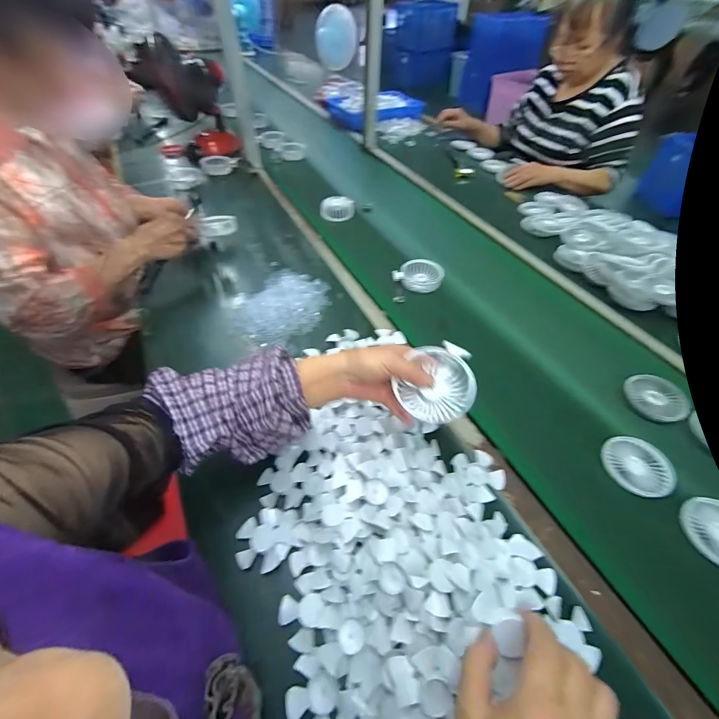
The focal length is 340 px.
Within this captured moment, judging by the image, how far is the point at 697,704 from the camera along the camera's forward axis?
1.139 ft

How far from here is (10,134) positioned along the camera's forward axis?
1.804ft

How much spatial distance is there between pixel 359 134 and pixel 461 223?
2.602 feet

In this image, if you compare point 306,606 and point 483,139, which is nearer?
point 306,606

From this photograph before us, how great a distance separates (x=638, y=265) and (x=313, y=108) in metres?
1.707

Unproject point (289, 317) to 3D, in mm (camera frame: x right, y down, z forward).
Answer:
(-139, -84, 669)

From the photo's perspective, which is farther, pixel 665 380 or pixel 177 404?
pixel 665 380

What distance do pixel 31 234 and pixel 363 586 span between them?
73.4cm

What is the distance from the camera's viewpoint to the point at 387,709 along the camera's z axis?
0.332m

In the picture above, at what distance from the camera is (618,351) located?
2.136ft

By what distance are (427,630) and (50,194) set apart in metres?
0.880

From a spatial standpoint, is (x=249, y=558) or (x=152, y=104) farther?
(x=152, y=104)

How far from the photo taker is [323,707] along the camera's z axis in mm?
333

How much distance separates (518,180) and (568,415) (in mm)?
892

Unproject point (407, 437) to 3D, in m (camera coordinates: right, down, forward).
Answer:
(0.070, 0.112, 0.490)

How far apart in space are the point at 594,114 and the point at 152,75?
2.411 meters

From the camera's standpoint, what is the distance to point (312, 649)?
0.363 metres

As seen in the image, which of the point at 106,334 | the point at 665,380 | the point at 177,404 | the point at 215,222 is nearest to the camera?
the point at 177,404

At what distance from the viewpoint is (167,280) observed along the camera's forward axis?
2.601 ft

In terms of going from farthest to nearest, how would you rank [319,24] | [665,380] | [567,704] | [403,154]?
1. [319,24]
2. [403,154]
3. [665,380]
4. [567,704]

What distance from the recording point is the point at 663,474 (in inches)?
19.35

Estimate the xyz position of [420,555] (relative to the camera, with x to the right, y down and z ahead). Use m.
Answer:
(0.070, 0.224, 0.387)

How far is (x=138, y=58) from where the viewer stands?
1.986 meters
